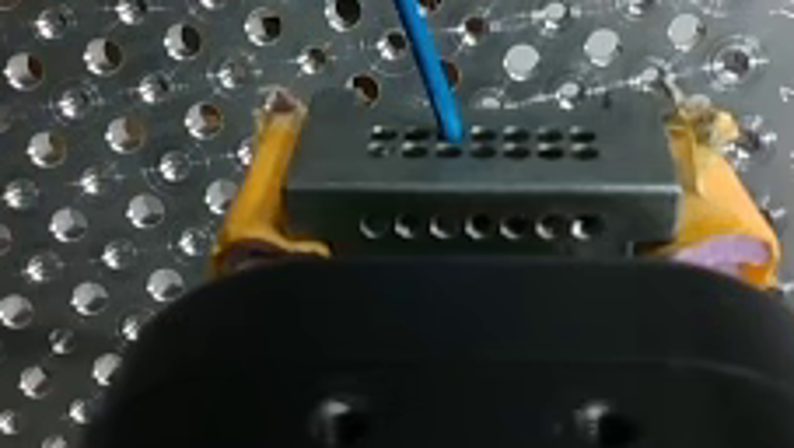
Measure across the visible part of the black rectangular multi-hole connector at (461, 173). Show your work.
Physical size ≈ 4.1 cm
Edge pixels: (292, 173), (673, 173)
Apparent size = 673 - 292 = 381 px
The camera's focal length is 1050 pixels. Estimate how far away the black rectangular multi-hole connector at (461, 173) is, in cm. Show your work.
Depth = focal length · physical size / apparent size = 1050 · 4.1 / 381 = 11.3 cm
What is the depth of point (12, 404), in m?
0.29
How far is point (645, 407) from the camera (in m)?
0.07
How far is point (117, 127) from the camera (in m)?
0.27
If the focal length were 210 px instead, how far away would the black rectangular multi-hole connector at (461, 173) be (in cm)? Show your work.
Depth = focal length · physical size / apparent size = 210 · 4.1 / 381 = 2.3 cm
